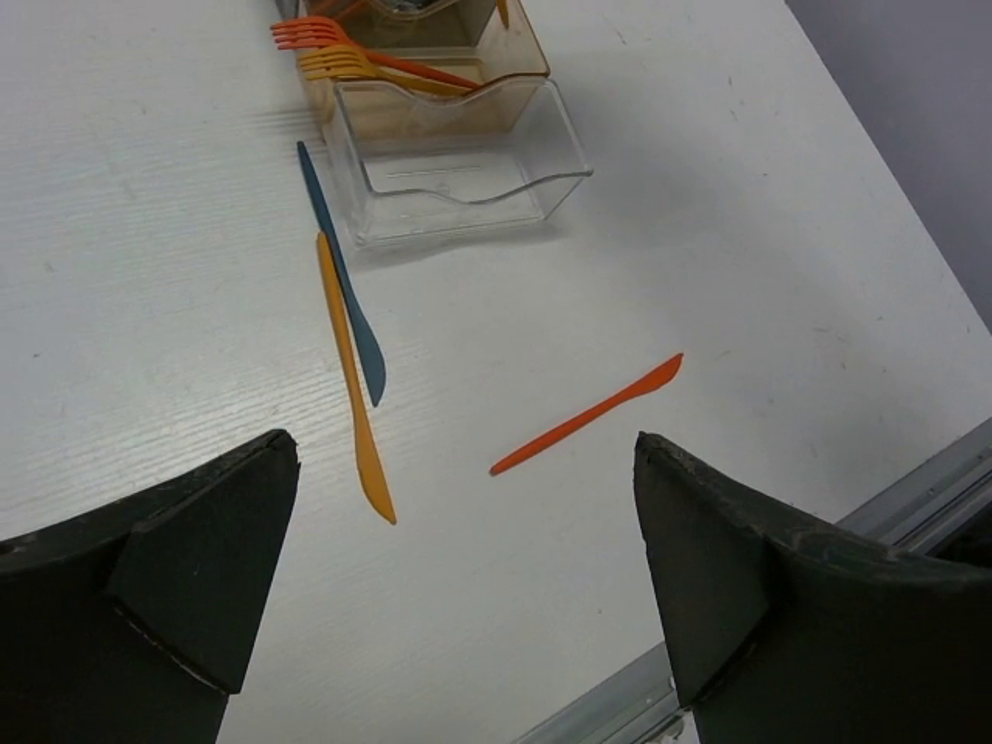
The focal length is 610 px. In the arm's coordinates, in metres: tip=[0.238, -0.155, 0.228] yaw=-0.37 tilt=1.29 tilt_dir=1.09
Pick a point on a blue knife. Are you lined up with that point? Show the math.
Blue knife: at (344, 278)
Where the gripper would land if lowered vertically: (332, 543)
Gap right in the image ~ -0.010 m
Gap up in the image ~ 0.164 m
Image right, in the arm's axes = (cos(yaw), sin(yaw)) = (cos(-0.37), sin(-0.37)) = (0.932, -0.362)
Image up, in the arm's axes = (-sin(yaw), cos(yaw)) = (0.362, 0.932)
Move = gap right * image right + gap up * image up = -0.010 * (0.932, -0.362) + 0.164 * (0.362, 0.932) = (0.050, 0.156) m
Target = tip + move = (0.238, -0.155) + (0.050, 0.156) = (0.288, 0.001) m
Length of the move = sqrt(0.050**2 + 0.156**2) = 0.164 m
Lined up (within 0.02 m)? 0.164 >= 0.02, so no
